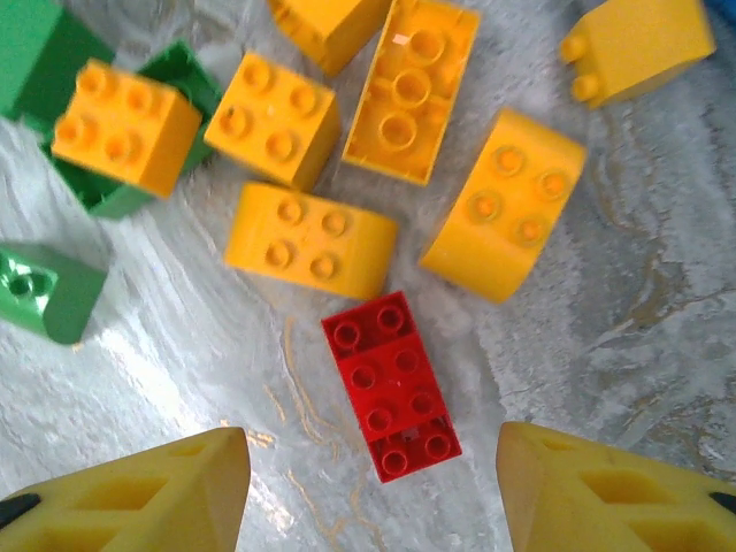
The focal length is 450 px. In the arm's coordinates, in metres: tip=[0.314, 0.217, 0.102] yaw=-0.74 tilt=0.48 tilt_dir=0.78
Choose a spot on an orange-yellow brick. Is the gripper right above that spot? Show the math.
Orange-yellow brick: pixel (487, 247)
Going straight down, the gripper lands at: (368, 383)
Error right in the picture: about 0.037 m
Error up in the picture: about 0.045 m
Picture right, in the arm's axes = (cos(yaw), sin(yaw)) = (cos(-0.74), sin(-0.74)) = (0.738, -0.674)
Picture up, in the arm's axes = (-sin(yaw), cos(yaw)) = (0.674, 0.738)
Move = error right * picture right + error up * picture up = 0.037 * (0.738, -0.674) + 0.045 * (0.674, 0.738) = (0.058, 0.008) m
New position = tip + move = (0.314, 0.217) + (0.058, 0.008) = (0.372, 0.225) m
Length of the move = sqrt(0.058^2 + 0.008^2) = 0.059 m
Lined up (within 0.02 m)? 0.059 >= 0.02, so no
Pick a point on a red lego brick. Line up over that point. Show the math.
Red lego brick: pixel (357, 330)
Going straight down, the gripper lands at: (368, 383)
Error right in the picture: about -0.003 m
Error up in the picture: about 0.019 m
Picture right, in the arm's axes = (cos(yaw), sin(yaw)) = (cos(-0.74), sin(-0.74)) = (0.738, -0.674)
Picture up, in the arm's axes = (-sin(yaw), cos(yaw)) = (0.674, 0.738)
Move = error right * picture right + error up * picture up = -0.003 * (0.738, -0.674) + 0.019 * (0.674, 0.738) = (0.011, 0.016) m
New position = tip + move = (0.314, 0.217) + (0.011, 0.016) = (0.325, 0.233) m
Length of the move = sqrt(0.011^2 + 0.016^2) = 0.019 m
Lined up to begin with (within 0.02 m)? 0.019 < 0.02, so yes
